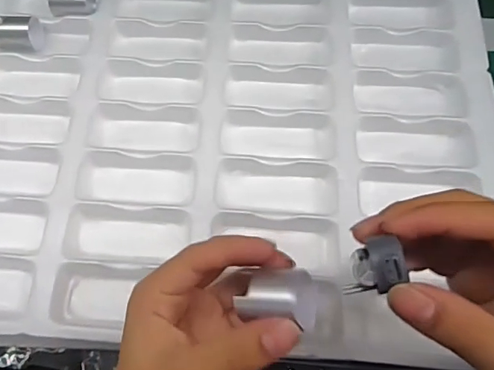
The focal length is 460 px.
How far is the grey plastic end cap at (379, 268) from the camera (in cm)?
20.2
